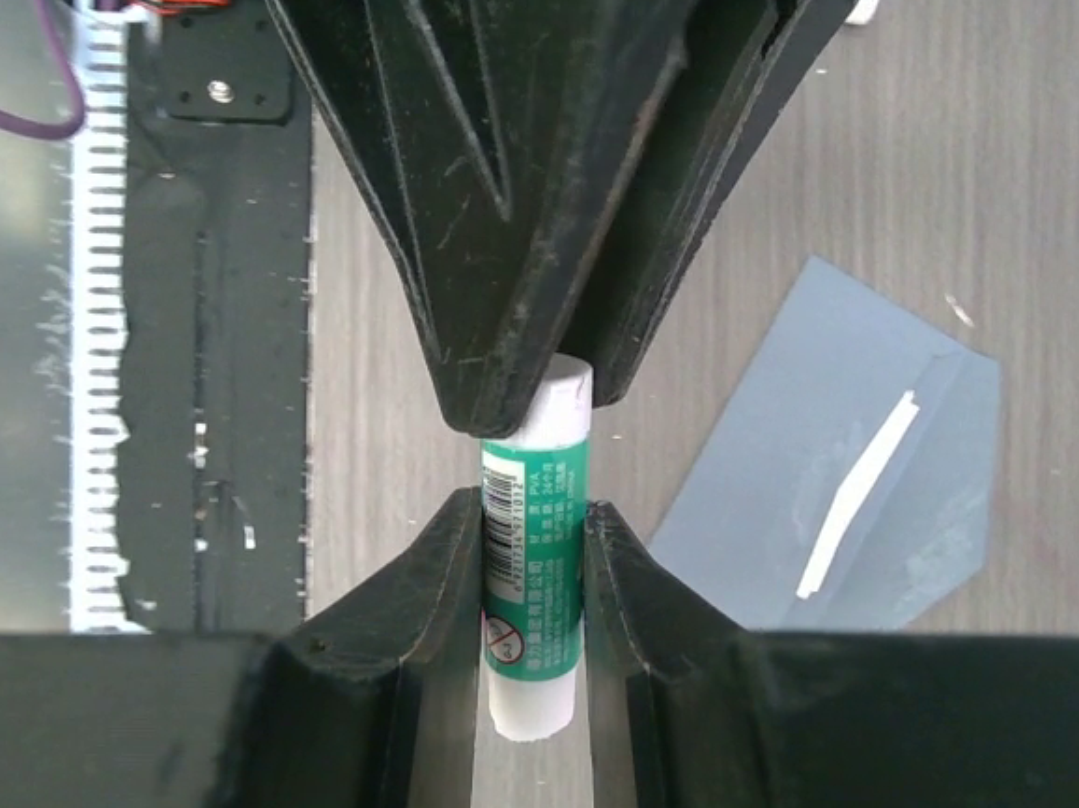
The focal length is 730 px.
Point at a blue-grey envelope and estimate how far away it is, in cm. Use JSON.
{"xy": [846, 484], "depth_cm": 42.1}
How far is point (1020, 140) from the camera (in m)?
0.42
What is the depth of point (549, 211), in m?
0.09
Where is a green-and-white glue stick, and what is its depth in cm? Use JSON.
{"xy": [534, 549], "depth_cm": 12.7}
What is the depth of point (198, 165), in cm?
39.7
